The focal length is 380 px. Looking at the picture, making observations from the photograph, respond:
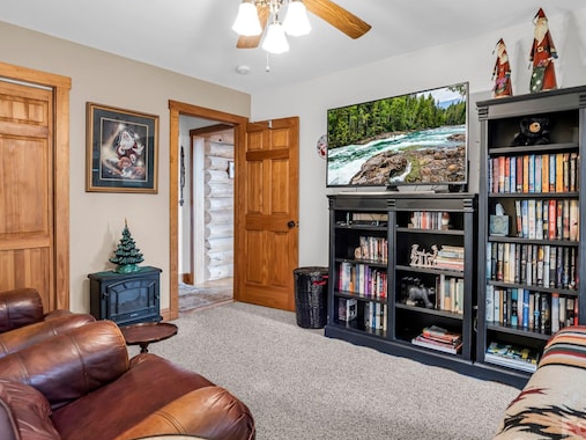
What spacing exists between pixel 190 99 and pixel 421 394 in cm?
353

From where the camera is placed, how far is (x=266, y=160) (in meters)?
4.50

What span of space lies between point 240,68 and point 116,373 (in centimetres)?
306

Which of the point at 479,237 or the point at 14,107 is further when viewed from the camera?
the point at 14,107

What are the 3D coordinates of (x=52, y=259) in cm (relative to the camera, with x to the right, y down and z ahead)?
(-200, 33, 328)

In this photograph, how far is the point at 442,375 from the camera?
2.67 metres

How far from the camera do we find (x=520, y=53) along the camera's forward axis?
108 inches

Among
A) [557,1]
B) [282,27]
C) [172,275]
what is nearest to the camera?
[282,27]

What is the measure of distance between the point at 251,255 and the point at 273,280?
1.47 feet

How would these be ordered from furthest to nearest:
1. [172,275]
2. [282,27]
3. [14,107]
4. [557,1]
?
[172,275] → [14,107] → [557,1] → [282,27]

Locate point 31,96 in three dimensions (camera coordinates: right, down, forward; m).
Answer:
(-2.10, -1.00, 3.13)

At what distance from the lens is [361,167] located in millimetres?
3577

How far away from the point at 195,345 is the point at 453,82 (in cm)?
312

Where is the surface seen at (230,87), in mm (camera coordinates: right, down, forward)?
(-732, -1573, 4478)

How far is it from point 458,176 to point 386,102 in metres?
0.95

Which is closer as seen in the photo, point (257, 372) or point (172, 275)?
point (257, 372)

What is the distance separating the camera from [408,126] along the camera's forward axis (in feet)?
10.5

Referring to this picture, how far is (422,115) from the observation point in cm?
310

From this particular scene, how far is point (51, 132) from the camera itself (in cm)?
324

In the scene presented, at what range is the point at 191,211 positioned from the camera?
19.3ft

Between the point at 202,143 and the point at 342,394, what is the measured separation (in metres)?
4.43

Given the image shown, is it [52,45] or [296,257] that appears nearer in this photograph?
[52,45]

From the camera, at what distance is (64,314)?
2344 mm
